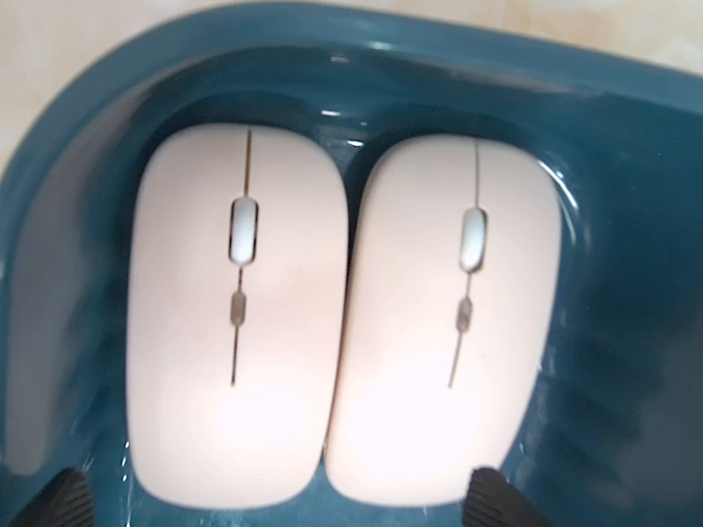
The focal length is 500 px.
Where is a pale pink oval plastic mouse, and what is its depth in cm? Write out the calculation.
Position in the image: (458, 222)
Opposite edges: (422, 505), (472, 139)
Apparent size = sqrt((472 - 422)**2 + (505 - 139)**2) = 369 px
Actual size ~ 10.3 cm
Distance = focal length * actual size / apparent size = 500 * 10.3 / 369 = 14.0 cm
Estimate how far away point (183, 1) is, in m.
0.133
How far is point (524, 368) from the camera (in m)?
0.139
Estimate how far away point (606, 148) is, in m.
0.123
